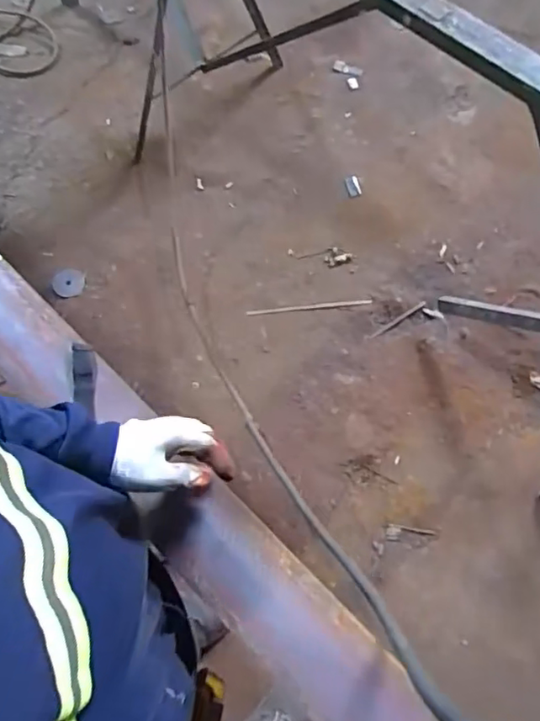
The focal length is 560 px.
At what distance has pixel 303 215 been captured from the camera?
1785 mm

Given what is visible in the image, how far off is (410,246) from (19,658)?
1637 millimetres

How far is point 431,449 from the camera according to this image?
1501mm

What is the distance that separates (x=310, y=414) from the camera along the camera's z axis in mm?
1508

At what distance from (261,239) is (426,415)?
0.71m

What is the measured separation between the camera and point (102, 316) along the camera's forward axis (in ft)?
5.23

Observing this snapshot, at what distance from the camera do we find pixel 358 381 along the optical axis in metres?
1.55

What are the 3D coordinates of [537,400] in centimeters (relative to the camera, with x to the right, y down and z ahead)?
(74.1, 10.9, 155.7)

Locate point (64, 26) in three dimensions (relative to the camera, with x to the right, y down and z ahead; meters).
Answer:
(-0.727, -1.181, 1.984)

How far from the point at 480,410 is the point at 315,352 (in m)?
0.48

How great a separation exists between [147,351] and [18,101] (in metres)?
1.05

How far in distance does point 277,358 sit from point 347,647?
3.414ft

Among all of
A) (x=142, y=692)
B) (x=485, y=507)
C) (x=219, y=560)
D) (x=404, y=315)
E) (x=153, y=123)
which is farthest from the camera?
(x=153, y=123)

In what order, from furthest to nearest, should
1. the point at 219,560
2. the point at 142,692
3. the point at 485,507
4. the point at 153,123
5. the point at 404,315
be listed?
the point at 153,123
the point at 404,315
the point at 485,507
the point at 219,560
the point at 142,692

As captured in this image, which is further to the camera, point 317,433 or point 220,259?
point 220,259

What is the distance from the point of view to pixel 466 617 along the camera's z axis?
1330mm

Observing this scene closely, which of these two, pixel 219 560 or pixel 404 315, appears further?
pixel 404 315

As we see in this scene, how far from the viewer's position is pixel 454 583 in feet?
4.48

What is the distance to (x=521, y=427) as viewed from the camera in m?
1.51

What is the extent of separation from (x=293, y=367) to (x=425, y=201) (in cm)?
75.5

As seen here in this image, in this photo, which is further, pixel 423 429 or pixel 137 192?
pixel 137 192

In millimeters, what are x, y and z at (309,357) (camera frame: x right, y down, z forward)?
(111, -10, 1571)

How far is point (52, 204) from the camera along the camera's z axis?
171.2 cm
